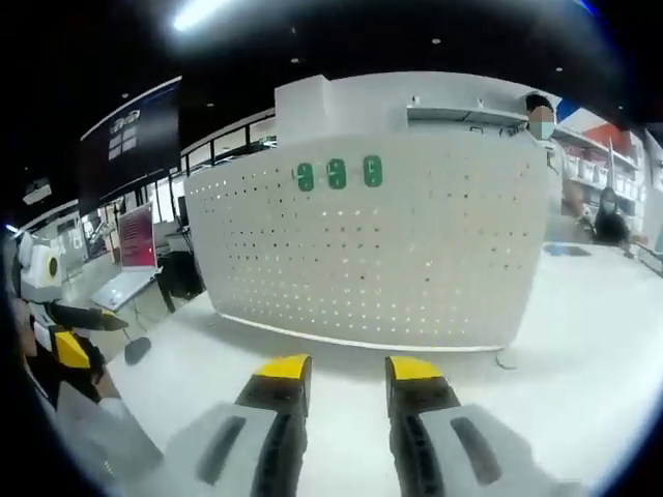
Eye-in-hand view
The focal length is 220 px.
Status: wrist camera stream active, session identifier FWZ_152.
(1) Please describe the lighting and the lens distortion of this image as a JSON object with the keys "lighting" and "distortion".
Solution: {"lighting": "bright, with overexposed white surfaces", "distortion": "strong wide-angle fisheye"}
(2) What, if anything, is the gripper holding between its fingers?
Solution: The gripper is not holding anything.
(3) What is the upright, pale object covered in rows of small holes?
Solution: A perforated board
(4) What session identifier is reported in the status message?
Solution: The reported session identifier is FWZ_152.
(5) how far apart the spot at pixel (470, 381) and the board at (414, 249)
Reply in plain English.
Solution: Around 24.5 centimeters, point to point.
(6) Measured from the camera, is the board at (414, 249) farther than the spot at pixel (267, 113)?
Solution: No
